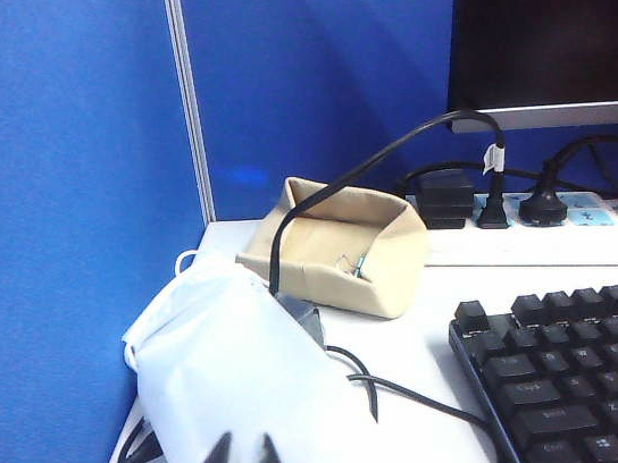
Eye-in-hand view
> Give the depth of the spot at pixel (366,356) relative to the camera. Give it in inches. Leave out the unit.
14
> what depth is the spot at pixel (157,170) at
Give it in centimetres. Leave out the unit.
42
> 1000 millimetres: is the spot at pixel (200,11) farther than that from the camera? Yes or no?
No
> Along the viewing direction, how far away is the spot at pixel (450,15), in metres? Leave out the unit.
0.49
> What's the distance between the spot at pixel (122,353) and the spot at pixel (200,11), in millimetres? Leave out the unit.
333
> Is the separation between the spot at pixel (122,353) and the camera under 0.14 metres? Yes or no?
No
